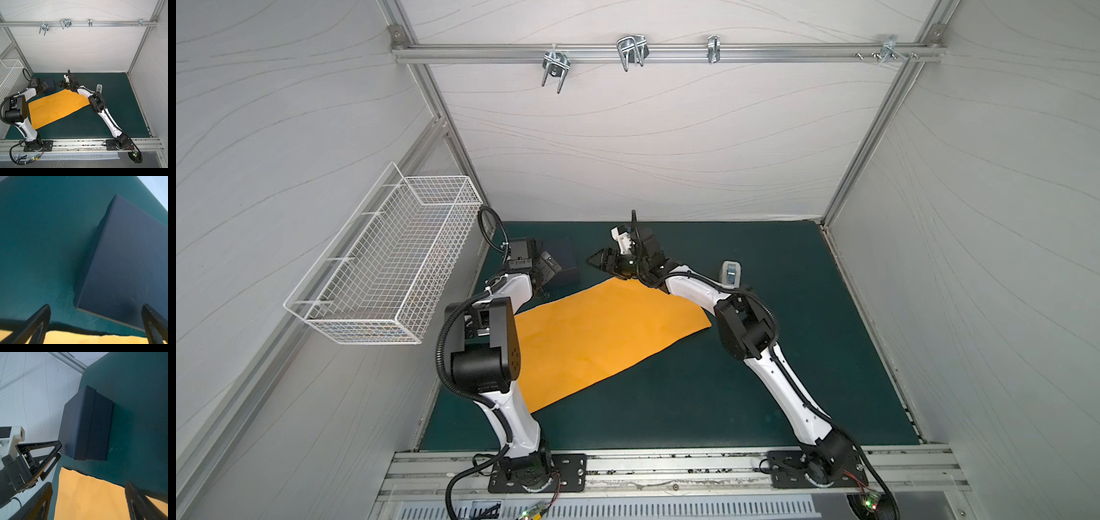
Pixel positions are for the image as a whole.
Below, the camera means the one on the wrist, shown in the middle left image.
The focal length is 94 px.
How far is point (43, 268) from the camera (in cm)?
14.7
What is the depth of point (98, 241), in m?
0.103
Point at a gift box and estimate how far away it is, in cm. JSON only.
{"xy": [137, 266], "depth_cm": 10.8}
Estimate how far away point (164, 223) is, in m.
0.248
